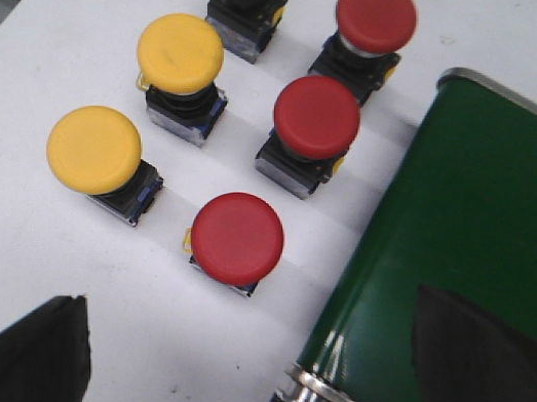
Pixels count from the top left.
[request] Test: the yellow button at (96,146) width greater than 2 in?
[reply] no
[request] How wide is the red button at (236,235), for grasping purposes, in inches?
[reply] 1.5 in
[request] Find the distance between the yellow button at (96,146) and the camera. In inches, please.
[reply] 8.2 in
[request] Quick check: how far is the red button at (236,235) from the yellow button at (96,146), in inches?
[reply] 2.7 in
